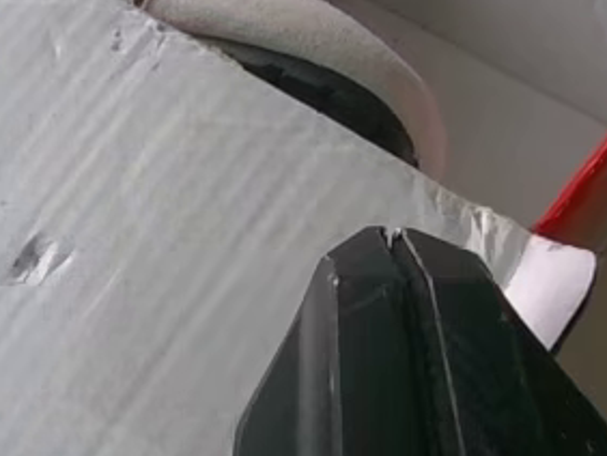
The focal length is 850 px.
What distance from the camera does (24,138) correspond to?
5.46 inches

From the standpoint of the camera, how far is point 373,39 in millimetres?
188

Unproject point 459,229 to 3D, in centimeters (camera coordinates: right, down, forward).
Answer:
(2.1, 0.0, 11.4)

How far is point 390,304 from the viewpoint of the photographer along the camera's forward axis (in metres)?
0.073

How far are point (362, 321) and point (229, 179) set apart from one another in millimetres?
62

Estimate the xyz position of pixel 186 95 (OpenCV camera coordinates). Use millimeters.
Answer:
(-19, -21, 136)

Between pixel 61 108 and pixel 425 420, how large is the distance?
98 mm

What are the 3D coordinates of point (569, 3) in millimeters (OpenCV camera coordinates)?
(79, -67, 249)

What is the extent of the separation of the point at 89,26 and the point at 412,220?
0.217 feet

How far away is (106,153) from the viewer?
0.442 ft

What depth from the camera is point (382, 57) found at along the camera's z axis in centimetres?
18.5

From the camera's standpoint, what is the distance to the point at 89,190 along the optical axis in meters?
0.133

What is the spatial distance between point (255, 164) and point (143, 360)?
3.3cm

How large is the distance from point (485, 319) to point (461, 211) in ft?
0.156

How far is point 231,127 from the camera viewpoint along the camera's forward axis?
132 mm

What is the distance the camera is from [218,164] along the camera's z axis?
130 mm

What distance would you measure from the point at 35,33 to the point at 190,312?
2.36 inches

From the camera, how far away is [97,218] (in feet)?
0.428
